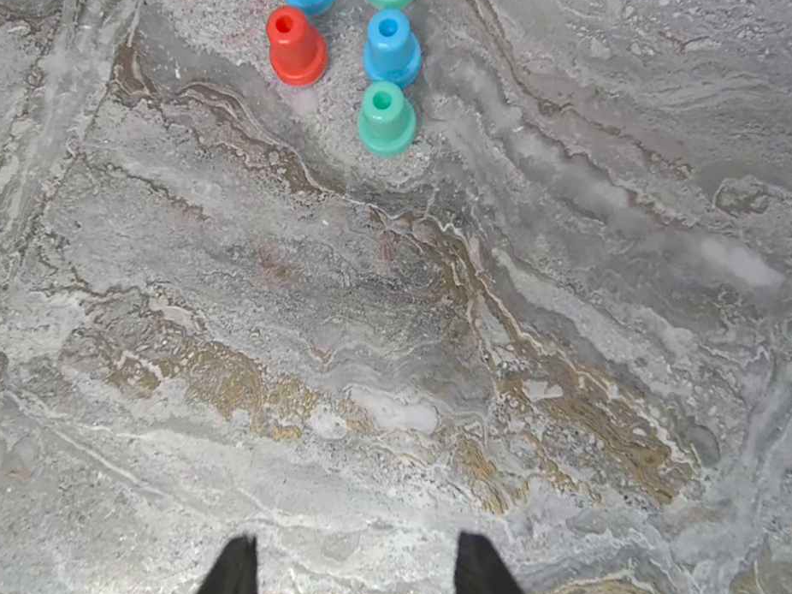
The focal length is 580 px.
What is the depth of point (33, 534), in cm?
25.9
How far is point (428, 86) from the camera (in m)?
0.267
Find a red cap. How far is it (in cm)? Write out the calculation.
Location: (298, 43)
Opposite edges: (293, 8), (302, 87)
Size in the image = √((302 − 293)² + (87 − 8)²) = 80 px
Real size ≈ 3.3 cm
Depth = focal length × real size / size in the image = 580 × 3.3 / 80 = 23.9 cm
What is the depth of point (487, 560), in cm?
8.6
